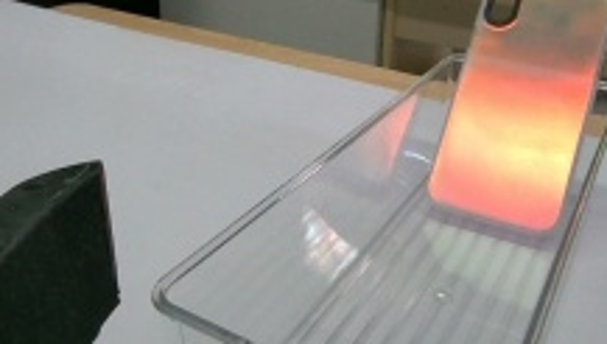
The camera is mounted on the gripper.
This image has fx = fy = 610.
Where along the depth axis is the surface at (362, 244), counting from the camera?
~0.300 m

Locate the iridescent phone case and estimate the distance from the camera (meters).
(524, 104), 0.322 m

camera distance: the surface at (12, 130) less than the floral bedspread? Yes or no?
Can't see any floral bedspread

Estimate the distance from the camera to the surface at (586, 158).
~0.315 m

